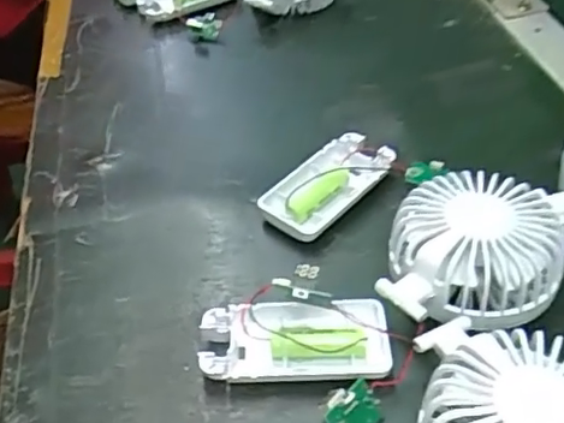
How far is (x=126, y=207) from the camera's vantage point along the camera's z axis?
1.486 ft

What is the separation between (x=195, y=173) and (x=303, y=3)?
0.779ft

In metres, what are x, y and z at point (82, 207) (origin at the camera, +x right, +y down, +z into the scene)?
(-0.133, -0.003, 0.451)

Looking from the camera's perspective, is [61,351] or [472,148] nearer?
[61,351]

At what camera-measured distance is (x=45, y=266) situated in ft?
1.383

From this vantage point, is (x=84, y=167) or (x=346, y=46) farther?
(x=346, y=46)

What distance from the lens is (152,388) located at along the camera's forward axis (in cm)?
35.6

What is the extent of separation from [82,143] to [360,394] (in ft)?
0.946

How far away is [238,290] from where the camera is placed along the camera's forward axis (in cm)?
39.8

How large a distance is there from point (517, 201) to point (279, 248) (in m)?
0.137

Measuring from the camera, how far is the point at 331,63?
566 millimetres

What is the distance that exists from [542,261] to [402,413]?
0.352 ft

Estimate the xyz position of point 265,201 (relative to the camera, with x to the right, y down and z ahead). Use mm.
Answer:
(-11, -6, 432)

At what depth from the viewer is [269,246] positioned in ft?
1.396

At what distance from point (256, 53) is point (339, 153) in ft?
0.576

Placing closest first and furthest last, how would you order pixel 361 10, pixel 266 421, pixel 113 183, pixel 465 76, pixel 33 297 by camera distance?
pixel 266 421 → pixel 33 297 → pixel 113 183 → pixel 465 76 → pixel 361 10

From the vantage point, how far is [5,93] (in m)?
0.934

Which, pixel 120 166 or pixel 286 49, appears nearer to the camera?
pixel 120 166

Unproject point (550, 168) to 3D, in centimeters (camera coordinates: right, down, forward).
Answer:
(17.4, -2.8, 46.7)

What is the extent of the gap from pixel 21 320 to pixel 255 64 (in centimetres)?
29.9

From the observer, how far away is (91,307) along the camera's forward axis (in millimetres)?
393

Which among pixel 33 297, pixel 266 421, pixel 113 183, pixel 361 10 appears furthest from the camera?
pixel 361 10

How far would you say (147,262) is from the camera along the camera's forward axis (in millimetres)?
417
